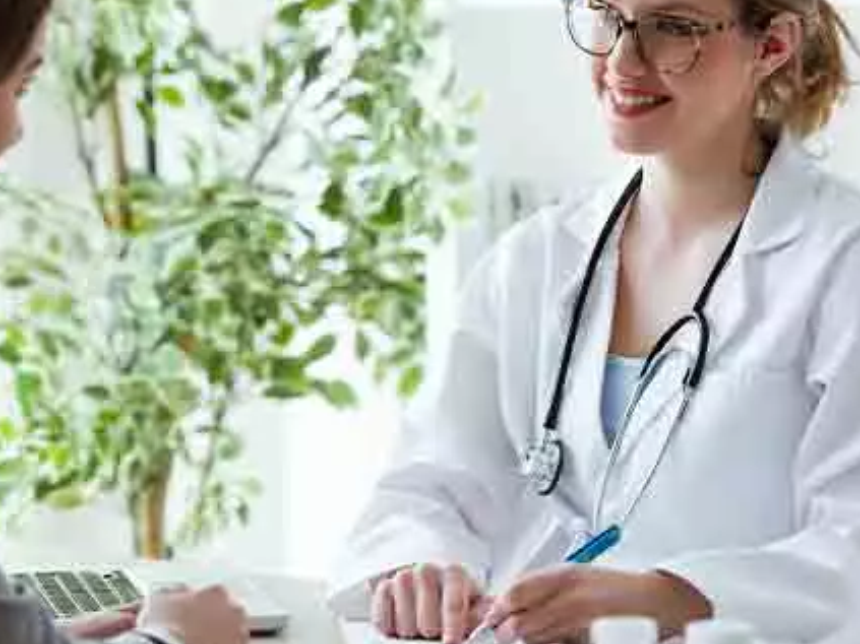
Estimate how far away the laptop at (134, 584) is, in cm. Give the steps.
Edges: (18, 588), (279, 607)
Real size ≈ 22.9 cm
Size in pixels = sqrt((279 - 18)^2 + (607 - 588)^2) = 262 px
Focal length ≈ 2930 px
Depth = focal length * real size / size in pixels = 2930 * 22.9 / 262 = 256.1 cm
